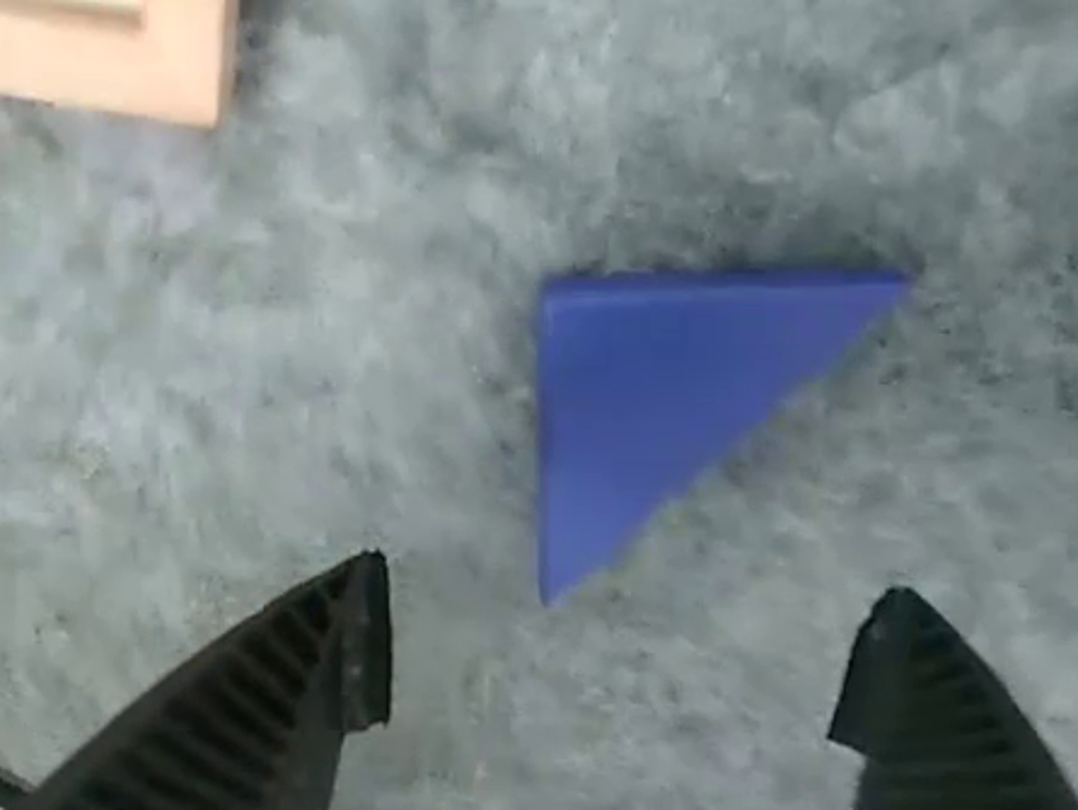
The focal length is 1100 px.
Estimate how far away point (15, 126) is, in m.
0.144
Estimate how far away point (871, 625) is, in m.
0.113
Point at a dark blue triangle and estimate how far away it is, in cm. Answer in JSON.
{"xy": [675, 397], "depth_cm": 14.8}
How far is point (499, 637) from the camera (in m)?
0.175
